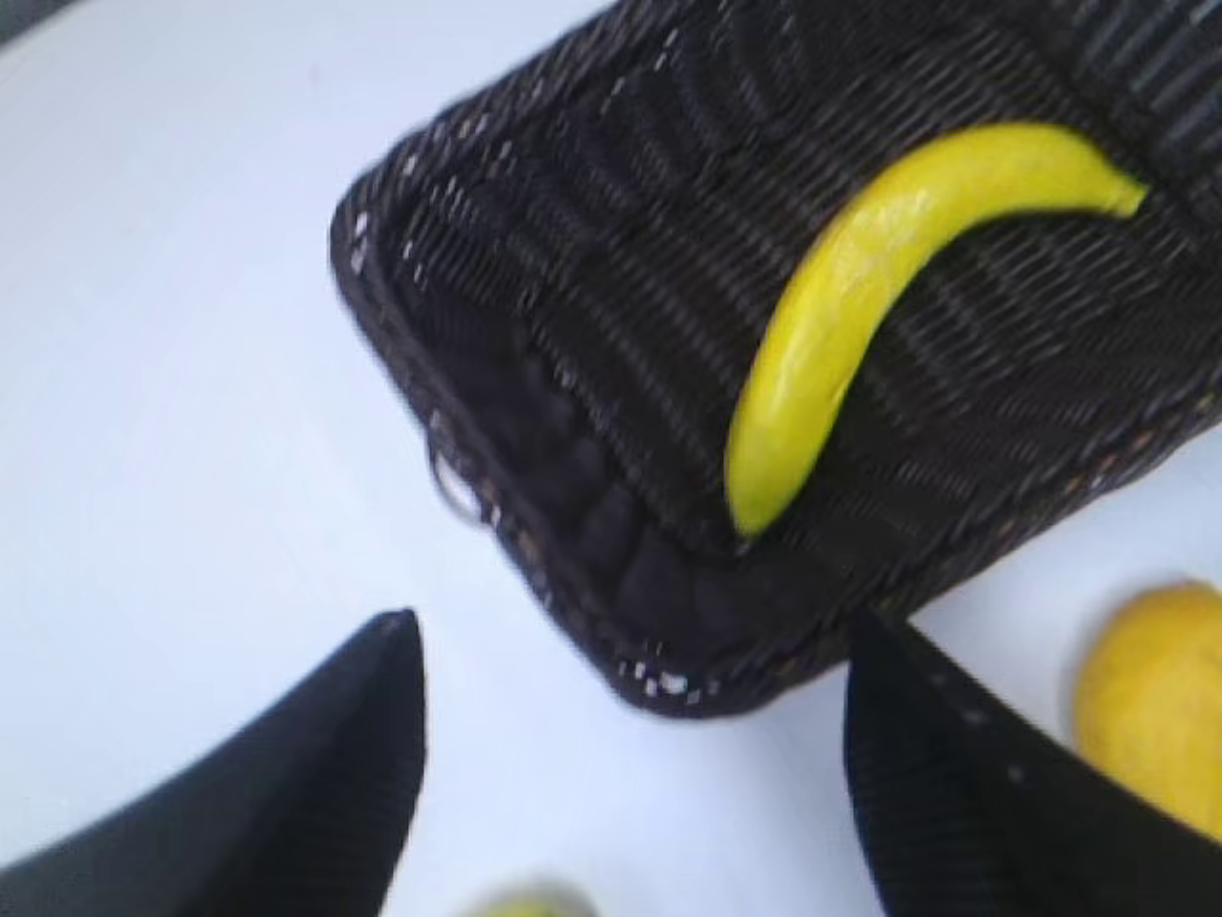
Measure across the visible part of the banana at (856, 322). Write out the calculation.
Real span ≈ 16.3 cm
Endpoints: (730, 430), (1077, 134)
Apparent span = sqrt((1077 - 730)^2 + (430 - 134)^2) = 456 px
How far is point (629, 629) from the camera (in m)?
0.27
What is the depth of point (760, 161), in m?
0.35
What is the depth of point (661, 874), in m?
0.34
